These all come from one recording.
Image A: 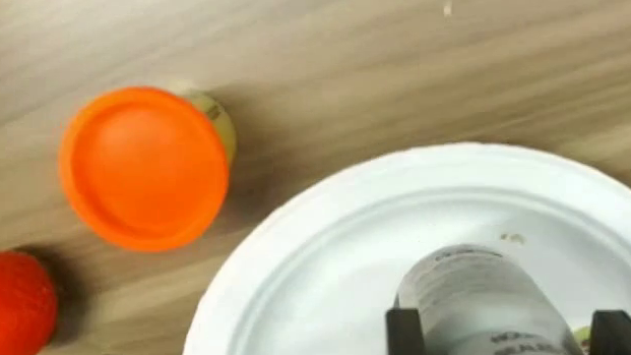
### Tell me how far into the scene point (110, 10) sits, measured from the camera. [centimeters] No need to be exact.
28

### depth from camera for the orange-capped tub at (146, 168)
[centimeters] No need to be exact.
24

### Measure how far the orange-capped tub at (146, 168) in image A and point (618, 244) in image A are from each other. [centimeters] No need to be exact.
17

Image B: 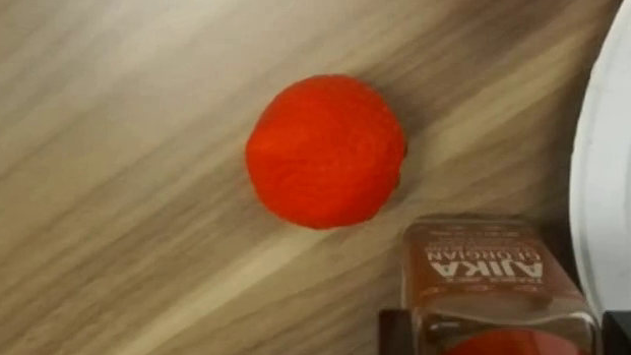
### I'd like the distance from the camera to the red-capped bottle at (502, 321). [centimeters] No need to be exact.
15

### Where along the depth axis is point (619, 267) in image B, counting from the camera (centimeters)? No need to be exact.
22

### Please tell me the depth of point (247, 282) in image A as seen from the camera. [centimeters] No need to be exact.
28

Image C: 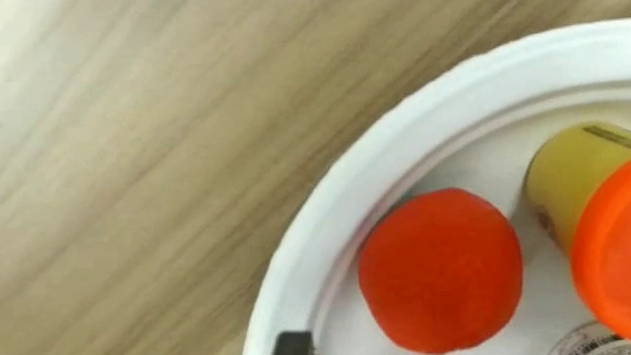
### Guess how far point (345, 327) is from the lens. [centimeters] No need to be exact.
22

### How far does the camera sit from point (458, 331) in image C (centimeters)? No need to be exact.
20

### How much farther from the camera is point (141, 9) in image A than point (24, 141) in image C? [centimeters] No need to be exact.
7

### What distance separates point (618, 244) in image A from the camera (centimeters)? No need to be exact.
27

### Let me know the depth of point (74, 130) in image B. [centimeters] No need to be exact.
25

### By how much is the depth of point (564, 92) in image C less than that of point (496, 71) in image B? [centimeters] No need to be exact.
3

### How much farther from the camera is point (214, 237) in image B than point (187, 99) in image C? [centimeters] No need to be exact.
4

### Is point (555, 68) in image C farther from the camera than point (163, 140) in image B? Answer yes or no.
no

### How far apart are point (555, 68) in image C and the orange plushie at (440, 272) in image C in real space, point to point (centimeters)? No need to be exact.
6

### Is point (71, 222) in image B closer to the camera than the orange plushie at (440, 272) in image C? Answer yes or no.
no

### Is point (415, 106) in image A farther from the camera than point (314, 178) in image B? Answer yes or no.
yes

